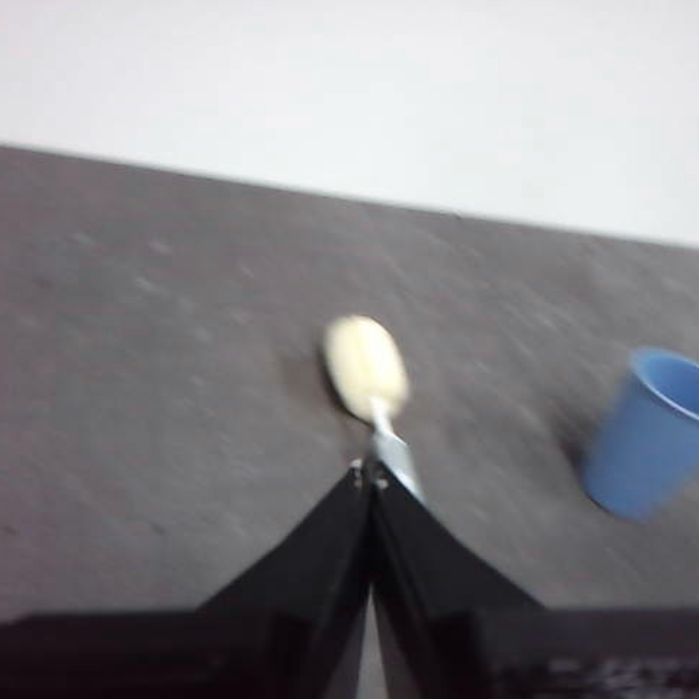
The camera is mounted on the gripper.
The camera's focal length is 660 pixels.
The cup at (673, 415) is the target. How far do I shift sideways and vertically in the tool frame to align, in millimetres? right: 198 millimetres, down: 121 millimetres
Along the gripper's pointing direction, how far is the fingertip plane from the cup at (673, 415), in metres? 0.287 metres
